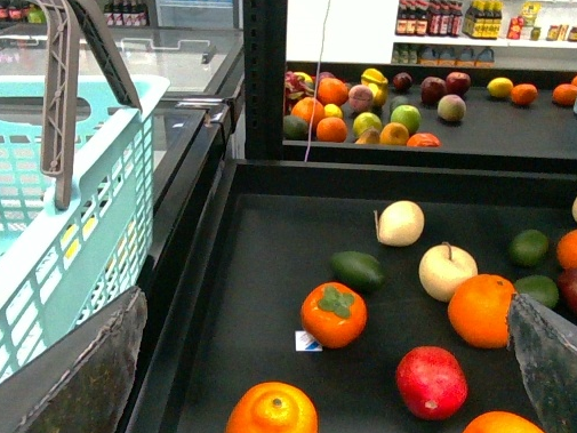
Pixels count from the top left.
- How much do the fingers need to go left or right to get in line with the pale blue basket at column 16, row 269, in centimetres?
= left 12.9
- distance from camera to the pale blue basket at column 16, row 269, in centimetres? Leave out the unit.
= 20.2
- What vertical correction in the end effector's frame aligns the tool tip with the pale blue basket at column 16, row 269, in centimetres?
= down 5.4
